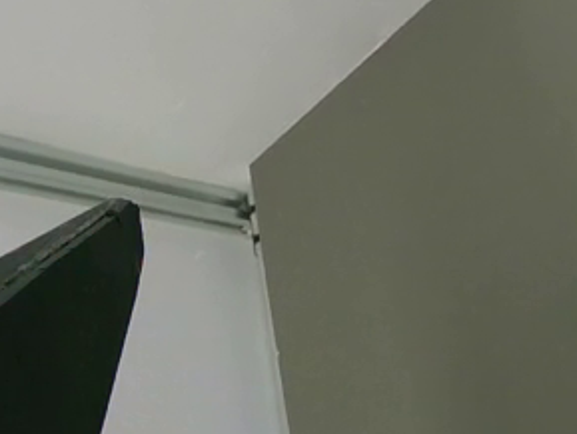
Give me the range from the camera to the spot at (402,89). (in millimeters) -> around 555 mm
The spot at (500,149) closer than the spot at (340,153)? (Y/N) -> Y
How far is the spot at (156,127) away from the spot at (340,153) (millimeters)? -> around 152 mm
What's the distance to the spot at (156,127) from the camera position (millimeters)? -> around 639 mm
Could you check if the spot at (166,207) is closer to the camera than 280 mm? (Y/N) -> N
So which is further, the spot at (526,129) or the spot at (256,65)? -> the spot at (256,65)
